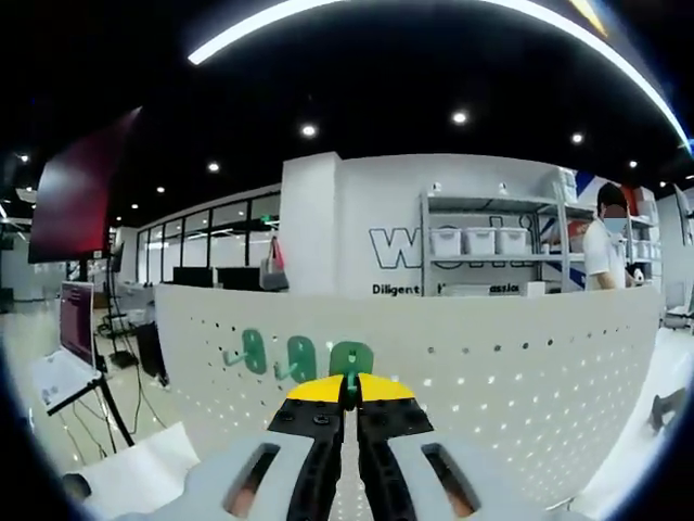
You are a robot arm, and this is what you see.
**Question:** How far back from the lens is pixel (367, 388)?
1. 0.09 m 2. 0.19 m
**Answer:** 1

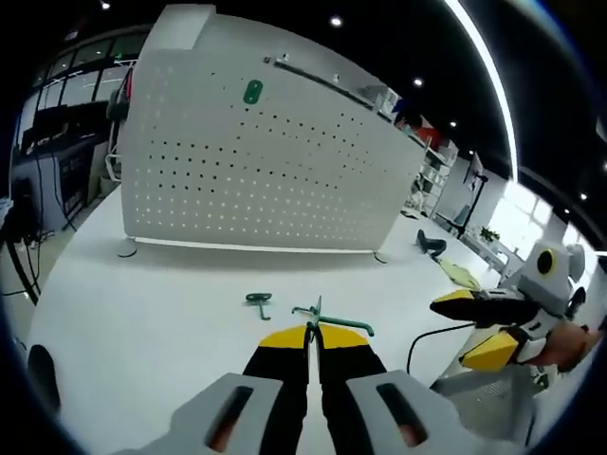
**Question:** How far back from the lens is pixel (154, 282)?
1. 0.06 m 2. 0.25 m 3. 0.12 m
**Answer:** 2

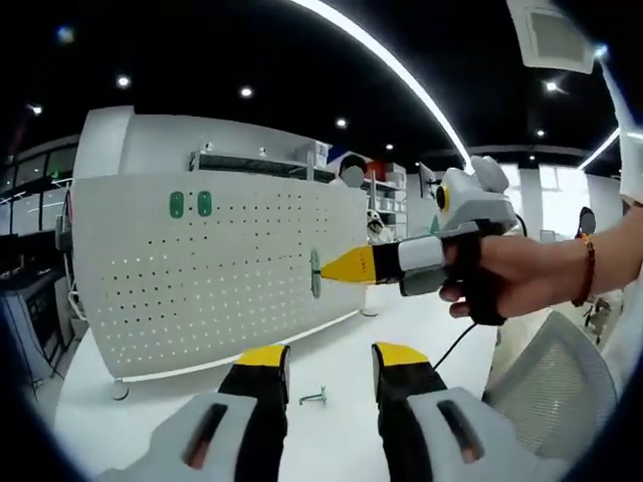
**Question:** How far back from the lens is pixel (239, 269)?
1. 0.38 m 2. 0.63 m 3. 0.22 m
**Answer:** 1

